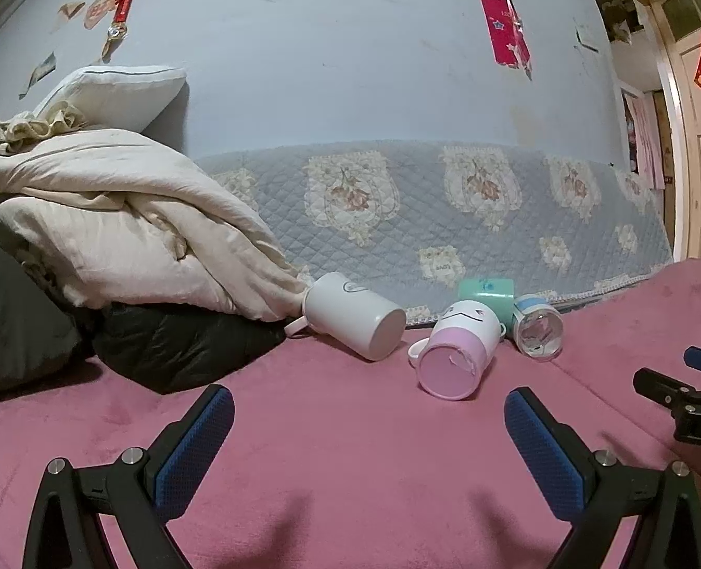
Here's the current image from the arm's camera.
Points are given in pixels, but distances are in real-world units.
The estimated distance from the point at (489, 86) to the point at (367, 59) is 33.3 cm.
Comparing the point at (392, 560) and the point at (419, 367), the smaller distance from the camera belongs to the point at (392, 560).
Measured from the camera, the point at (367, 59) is 66.2 cm away.
